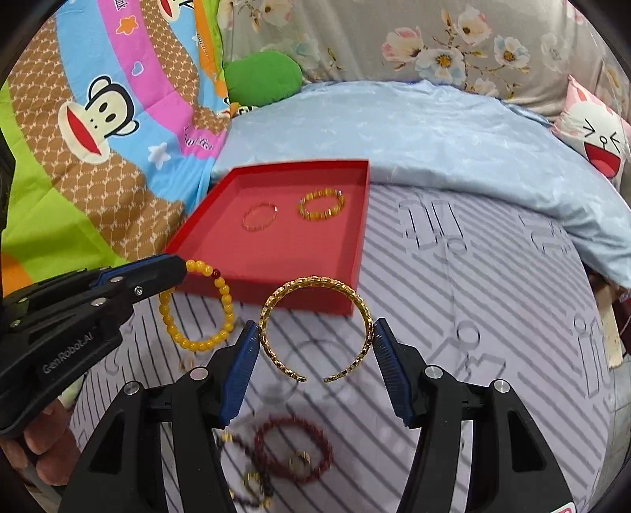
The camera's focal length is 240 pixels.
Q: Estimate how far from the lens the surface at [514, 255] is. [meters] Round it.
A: About 0.24 m from the camera.
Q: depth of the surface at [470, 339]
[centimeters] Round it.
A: It's 19 cm away.
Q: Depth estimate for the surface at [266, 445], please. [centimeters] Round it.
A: 16 cm from the camera.
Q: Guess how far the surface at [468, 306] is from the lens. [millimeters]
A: The camera is 211 mm from the surface at [468, 306].
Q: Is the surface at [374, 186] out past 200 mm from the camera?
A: yes
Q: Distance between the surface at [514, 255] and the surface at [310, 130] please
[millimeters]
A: They're about 465 mm apart.
